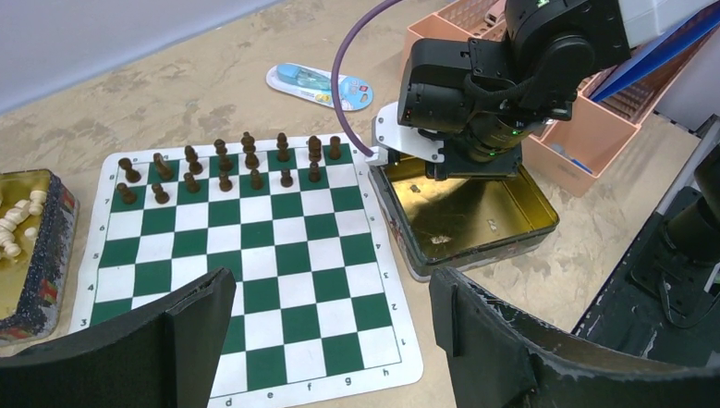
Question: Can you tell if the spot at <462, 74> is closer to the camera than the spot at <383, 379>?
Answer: Yes

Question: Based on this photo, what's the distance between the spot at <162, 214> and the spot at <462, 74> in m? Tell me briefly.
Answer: I'd say 0.365 m.

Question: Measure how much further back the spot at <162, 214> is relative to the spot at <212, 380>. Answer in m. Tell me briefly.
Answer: I'd say 0.338 m.

